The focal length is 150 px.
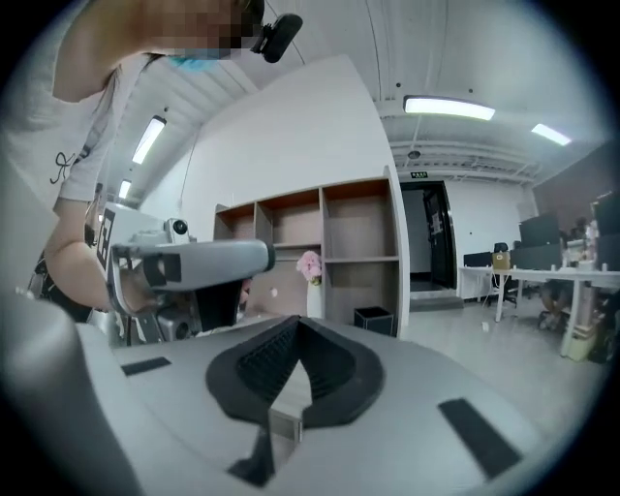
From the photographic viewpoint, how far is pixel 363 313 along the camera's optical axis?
0.42 metres

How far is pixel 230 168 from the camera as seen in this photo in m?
0.98

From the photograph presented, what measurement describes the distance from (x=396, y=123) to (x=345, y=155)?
6.235ft

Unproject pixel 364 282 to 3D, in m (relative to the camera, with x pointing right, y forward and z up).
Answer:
(0.244, 0.566, -0.140)

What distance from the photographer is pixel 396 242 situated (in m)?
0.44

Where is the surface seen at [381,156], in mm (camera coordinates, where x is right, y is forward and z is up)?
(366, 590, 441)

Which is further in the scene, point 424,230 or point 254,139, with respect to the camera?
point 424,230

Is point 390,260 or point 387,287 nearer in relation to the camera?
point 390,260

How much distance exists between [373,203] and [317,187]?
25.0 cm

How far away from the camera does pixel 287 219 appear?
2.383ft

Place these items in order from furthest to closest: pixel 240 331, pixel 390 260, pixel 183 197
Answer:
pixel 183 197 > pixel 390 260 > pixel 240 331

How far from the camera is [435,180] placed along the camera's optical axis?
2484 mm

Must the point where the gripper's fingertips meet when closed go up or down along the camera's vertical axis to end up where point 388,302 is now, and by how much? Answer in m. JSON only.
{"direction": "down", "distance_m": 0.167}

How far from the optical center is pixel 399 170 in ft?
8.32

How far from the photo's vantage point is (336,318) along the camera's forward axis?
1.948ft

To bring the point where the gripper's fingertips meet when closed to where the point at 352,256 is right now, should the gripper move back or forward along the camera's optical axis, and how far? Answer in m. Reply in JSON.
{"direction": "forward", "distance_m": 0.486}

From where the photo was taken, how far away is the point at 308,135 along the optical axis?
2.437 feet

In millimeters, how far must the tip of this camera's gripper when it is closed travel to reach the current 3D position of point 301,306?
605

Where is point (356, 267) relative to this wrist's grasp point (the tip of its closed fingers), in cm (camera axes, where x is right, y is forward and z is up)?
(21.8, 47.7, -2.9)

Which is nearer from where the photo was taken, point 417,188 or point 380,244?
point 380,244

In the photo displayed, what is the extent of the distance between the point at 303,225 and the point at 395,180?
1.553 ft

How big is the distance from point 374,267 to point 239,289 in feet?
1.83

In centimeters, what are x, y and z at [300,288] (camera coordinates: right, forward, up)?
(-2.0, 67.7, -19.0)

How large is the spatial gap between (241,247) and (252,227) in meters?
0.78

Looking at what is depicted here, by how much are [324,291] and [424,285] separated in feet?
12.76

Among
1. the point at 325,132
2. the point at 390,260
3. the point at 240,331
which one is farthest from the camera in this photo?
the point at 325,132

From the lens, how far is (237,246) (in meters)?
0.08
